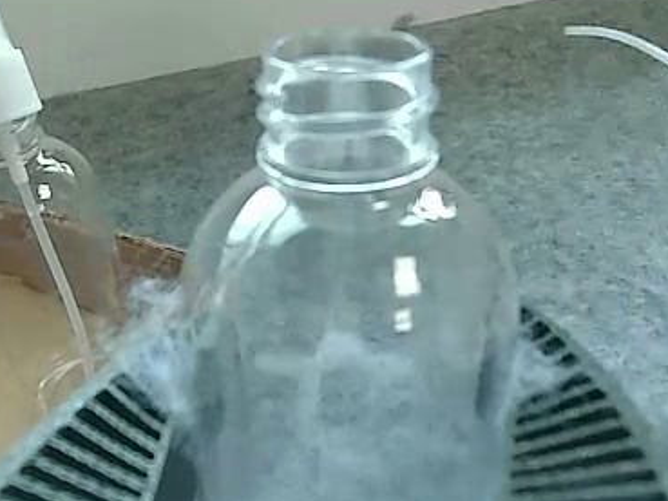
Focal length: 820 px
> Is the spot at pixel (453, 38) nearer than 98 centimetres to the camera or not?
Yep.
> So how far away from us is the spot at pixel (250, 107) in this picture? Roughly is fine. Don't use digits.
Forty-three centimetres.
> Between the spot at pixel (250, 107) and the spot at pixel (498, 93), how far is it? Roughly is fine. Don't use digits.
Thirteen centimetres.
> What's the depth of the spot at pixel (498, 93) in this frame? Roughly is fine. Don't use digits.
Forty-three centimetres.
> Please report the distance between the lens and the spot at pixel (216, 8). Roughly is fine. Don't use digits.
Forty-four centimetres.
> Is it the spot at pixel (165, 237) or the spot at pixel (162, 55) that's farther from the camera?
The spot at pixel (162, 55).
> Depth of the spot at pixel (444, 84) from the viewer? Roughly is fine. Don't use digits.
Forty-four centimetres.
